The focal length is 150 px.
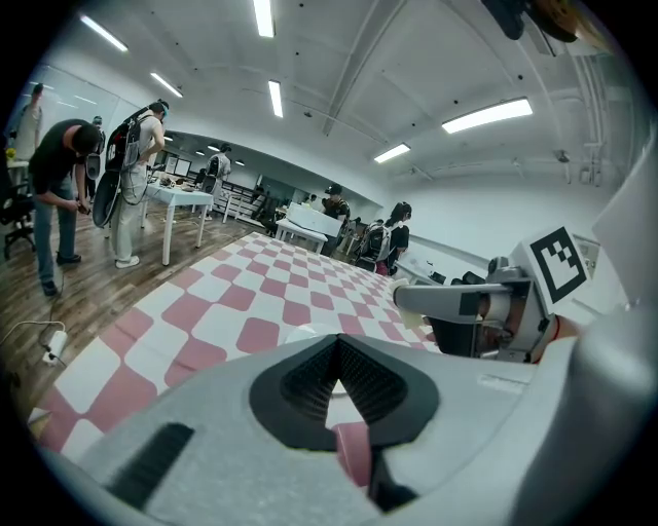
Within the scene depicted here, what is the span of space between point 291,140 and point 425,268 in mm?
4490

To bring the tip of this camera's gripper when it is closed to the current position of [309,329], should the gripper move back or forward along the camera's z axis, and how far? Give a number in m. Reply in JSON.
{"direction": "forward", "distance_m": 0.182}

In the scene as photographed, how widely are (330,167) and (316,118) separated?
1.396 m

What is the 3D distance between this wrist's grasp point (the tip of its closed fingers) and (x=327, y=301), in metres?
0.344

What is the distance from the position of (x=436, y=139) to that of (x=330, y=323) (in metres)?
3.654

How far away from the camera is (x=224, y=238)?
2.421 meters

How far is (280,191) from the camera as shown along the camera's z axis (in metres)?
4.813

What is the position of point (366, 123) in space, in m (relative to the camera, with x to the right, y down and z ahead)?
(0.754, -3.014, 2.706)

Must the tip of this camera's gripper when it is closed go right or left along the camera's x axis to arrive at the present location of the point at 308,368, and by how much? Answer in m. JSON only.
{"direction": "left", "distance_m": 0.020}

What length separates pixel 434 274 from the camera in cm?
242.3

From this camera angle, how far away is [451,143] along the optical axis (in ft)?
6.634

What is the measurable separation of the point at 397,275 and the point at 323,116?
14.415ft

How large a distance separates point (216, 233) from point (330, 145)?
3.714 metres

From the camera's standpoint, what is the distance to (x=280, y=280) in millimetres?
447

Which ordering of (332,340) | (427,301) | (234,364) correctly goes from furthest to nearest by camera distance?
(427,301), (332,340), (234,364)

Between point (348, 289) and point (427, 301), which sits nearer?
point (427, 301)

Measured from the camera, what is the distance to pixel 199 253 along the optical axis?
1.670 metres

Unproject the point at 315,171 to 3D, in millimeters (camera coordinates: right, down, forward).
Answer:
(-476, -2547, 4013)

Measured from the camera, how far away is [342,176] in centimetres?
422.1

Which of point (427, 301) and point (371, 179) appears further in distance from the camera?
point (371, 179)

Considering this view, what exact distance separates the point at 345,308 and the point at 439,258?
124.01 inches

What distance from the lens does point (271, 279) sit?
1.423ft

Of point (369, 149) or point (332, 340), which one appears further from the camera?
point (369, 149)

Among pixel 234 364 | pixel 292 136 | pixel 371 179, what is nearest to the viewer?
pixel 234 364

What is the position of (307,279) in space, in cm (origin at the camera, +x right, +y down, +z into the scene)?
(-8.4, 6.6, 53.7)

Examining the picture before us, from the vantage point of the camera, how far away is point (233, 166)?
13.357 ft

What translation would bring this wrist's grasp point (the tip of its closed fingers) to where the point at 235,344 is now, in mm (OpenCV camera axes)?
(-155, 75, 89)
